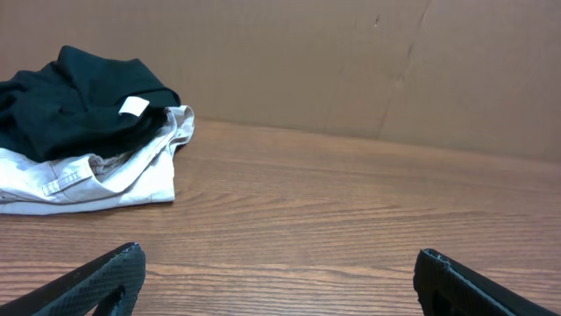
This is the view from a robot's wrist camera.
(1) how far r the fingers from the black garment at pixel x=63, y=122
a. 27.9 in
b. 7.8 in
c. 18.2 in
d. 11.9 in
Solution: d.
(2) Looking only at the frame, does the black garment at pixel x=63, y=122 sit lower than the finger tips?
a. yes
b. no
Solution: b.
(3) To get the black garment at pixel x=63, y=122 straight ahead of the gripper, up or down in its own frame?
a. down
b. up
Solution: a.
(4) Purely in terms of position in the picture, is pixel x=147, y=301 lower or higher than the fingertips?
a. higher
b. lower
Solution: b.
